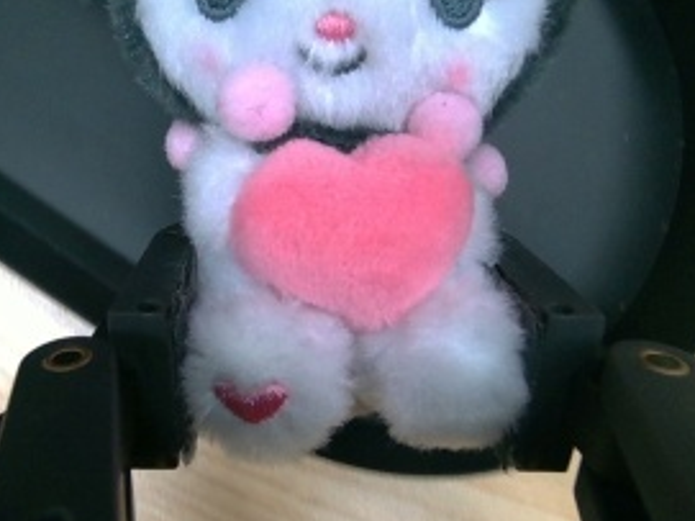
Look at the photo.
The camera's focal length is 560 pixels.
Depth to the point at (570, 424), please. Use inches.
approx. 3.1 inches

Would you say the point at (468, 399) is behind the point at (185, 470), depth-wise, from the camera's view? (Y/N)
N

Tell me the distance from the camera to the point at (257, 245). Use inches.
approx. 2.8 inches

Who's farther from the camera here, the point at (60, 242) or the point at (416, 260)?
the point at (60, 242)

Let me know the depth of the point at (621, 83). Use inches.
approx. 6.2 inches

